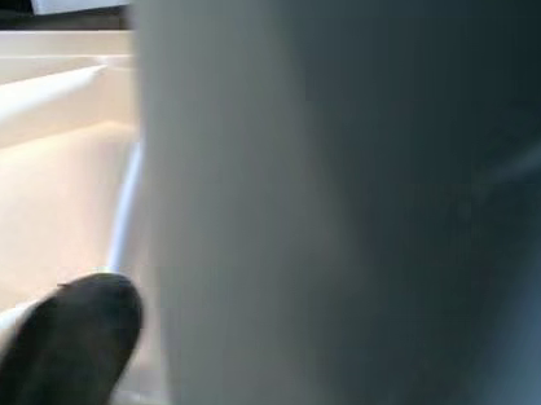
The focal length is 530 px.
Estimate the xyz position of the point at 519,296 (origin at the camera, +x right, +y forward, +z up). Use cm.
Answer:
(4.4, 9.6, -1.7)

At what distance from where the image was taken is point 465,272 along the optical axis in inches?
3.73

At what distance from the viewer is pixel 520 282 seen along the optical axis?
9.8 centimetres

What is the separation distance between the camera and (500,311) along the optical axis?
9.3 cm

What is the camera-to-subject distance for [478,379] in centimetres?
8.7

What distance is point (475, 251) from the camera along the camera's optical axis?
0.097m

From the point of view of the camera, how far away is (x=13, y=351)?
0.216 feet

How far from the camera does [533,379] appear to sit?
3.42 inches

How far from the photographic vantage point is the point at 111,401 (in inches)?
3.40

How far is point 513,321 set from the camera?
0.092 meters
